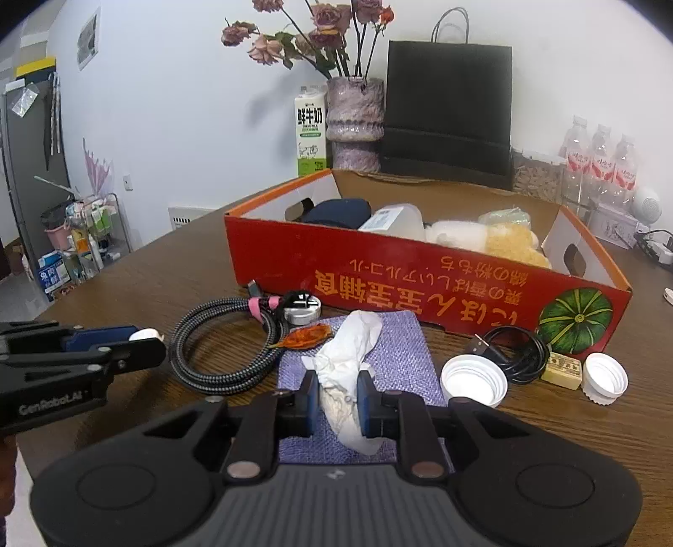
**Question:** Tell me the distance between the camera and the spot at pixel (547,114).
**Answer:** Approx. 46.3 cm

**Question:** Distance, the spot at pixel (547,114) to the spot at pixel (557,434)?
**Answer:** Approx. 65.9 cm

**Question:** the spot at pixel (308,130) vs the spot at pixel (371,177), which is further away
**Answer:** The spot at pixel (308,130)

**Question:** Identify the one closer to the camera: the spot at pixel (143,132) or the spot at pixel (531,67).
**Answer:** The spot at pixel (531,67)

